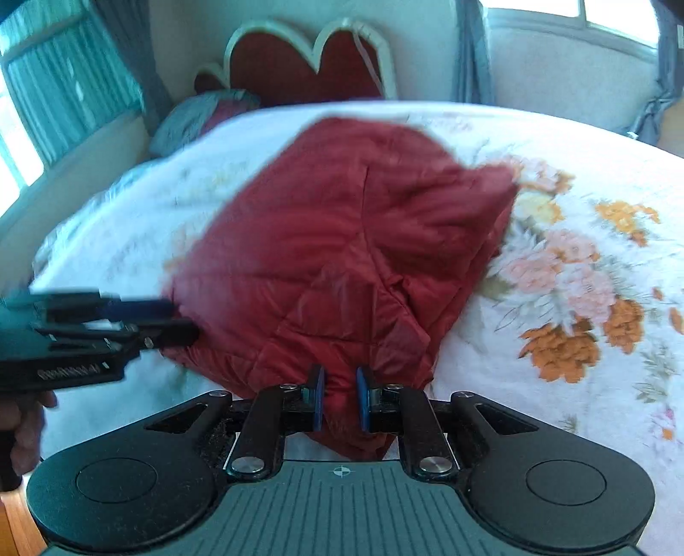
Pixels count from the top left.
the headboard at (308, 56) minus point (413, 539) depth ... 1.165 m
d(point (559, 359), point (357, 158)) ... 0.199 m
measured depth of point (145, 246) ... 0.365 m
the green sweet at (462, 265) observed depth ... No green sweet visible
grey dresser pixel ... No grey dresser in this image
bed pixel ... (576, 192)
